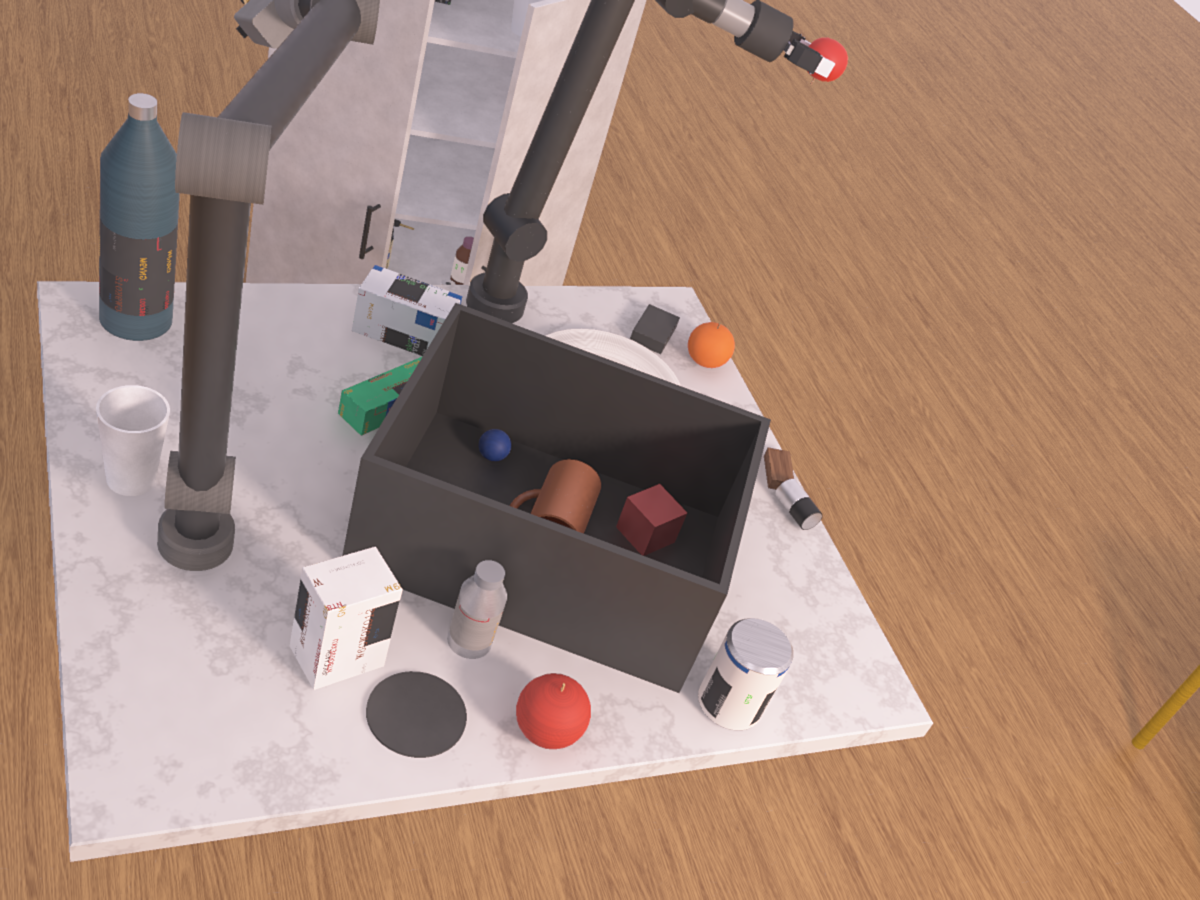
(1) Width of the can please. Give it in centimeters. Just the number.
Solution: 7
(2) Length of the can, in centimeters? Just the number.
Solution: 13
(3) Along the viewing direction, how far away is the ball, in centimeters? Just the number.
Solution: 165
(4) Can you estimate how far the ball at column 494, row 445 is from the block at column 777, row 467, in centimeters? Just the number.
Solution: 39
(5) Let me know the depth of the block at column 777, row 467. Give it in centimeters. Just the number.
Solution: 178
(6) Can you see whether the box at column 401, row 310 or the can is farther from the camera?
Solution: box
